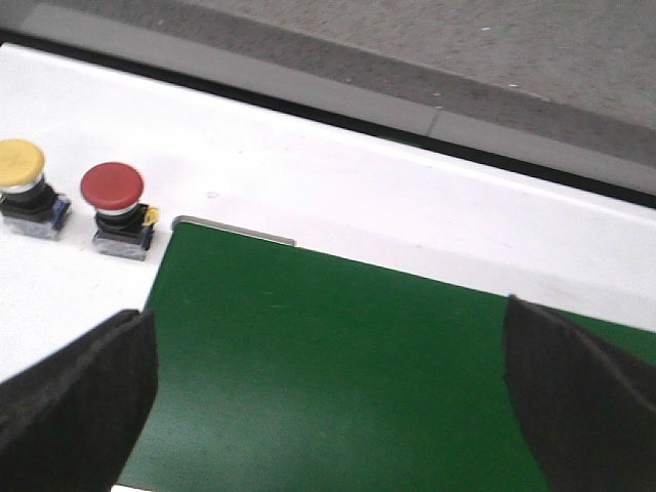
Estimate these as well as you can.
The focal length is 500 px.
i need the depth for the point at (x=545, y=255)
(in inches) 17.8
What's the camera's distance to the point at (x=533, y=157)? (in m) 0.496
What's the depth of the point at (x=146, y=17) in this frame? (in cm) 43.1
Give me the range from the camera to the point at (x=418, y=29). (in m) 0.445
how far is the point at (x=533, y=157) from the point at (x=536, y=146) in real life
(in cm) 1.9
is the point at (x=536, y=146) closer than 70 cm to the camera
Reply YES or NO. YES
